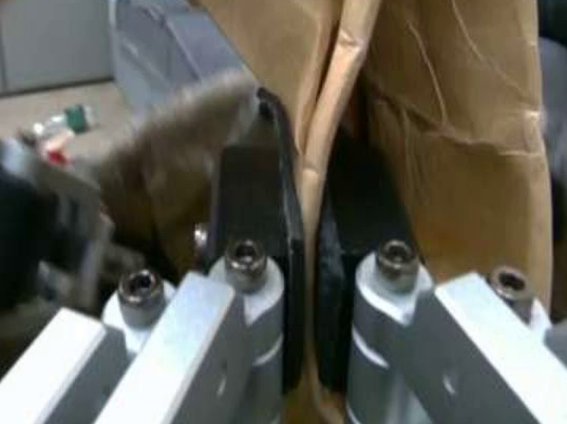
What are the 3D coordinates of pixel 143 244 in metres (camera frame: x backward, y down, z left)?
(-0.190, 0.009, 0.052)

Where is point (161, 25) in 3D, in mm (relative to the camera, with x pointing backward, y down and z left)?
(-1015, -282, 247)

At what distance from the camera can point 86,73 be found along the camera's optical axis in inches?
70.84

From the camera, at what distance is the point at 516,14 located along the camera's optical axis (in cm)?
12.1

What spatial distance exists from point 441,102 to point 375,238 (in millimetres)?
46

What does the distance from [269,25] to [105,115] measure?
1.56m

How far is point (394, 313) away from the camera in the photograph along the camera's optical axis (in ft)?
0.30

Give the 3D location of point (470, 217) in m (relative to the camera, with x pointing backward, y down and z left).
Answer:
(-0.138, 0.001, -0.048)

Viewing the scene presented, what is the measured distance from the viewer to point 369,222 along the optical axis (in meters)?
0.11

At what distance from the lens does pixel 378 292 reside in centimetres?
9.5

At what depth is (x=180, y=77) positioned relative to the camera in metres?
0.95

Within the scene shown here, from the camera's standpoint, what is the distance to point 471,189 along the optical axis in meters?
0.14

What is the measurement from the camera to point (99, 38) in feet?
5.81

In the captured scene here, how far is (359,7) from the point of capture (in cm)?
10.8
